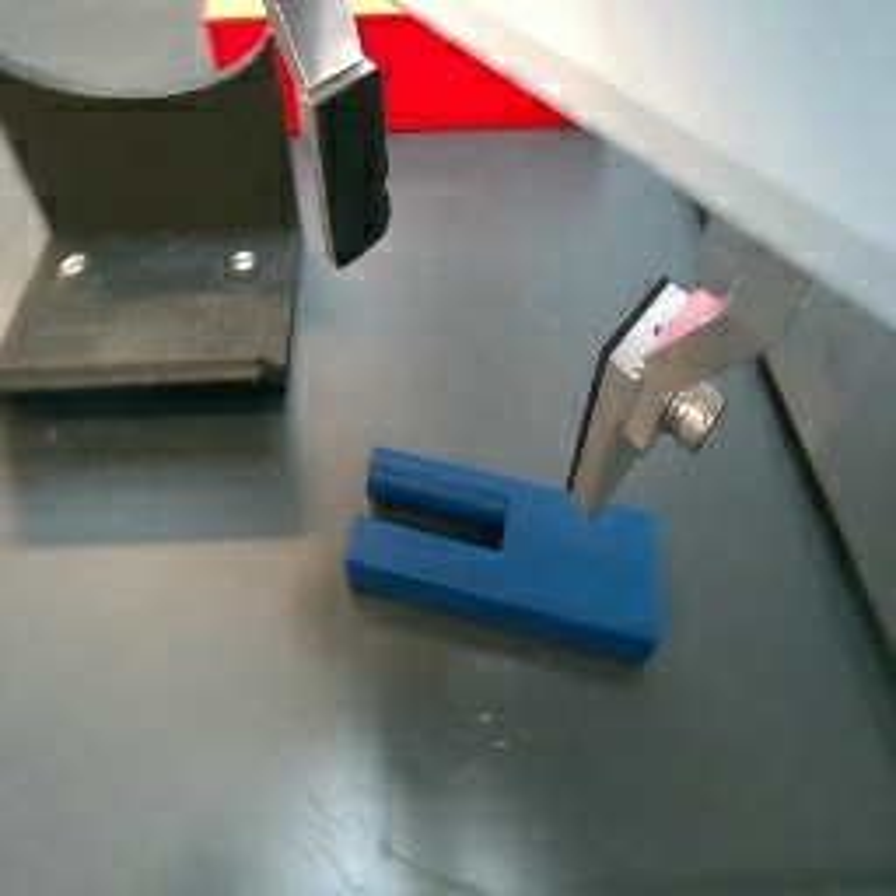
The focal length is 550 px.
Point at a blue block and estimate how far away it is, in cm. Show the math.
Pixel: (561, 575)
Edges: (377, 518), (655, 591)
Apparent size = sqrt((655 - 377)**2 + (591 - 518)**2) = 287 px
Actual size ~ 9.6 cm
Distance = focal length * actual size / apparent size = 550 * 9.6 / 287 = 18.4 cm
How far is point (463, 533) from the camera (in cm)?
19.7
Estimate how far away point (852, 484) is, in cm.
19.5
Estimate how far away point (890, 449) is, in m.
0.189
